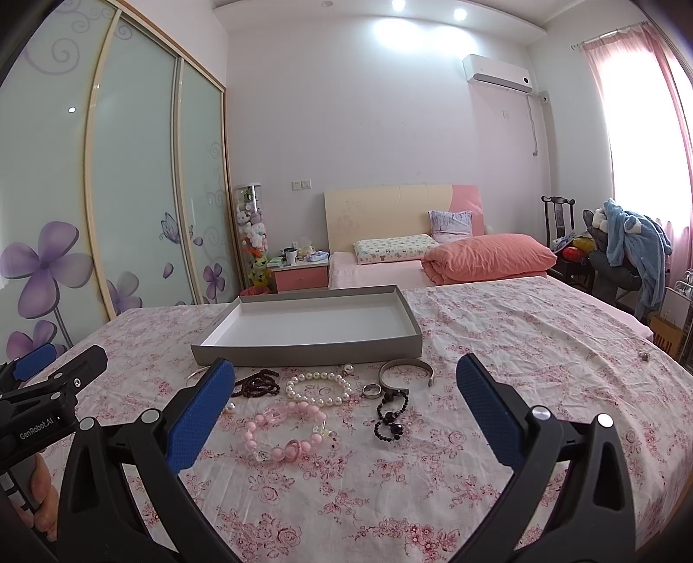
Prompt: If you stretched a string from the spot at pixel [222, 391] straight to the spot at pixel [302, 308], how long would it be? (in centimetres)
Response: That's roughly 43.1 centimetres.

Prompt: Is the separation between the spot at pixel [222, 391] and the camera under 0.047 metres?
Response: no

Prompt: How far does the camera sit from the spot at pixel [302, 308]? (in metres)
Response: The camera is 0.520 metres from the spot at pixel [302, 308].

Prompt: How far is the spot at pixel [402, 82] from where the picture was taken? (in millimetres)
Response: Looks like 2012 millimetres.

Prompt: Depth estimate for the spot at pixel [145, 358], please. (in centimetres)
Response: Approximately 35.6 centimetres.

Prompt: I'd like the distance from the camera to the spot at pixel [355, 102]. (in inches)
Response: The spot at pixel [355, 102] sits about 81.6 inches away.

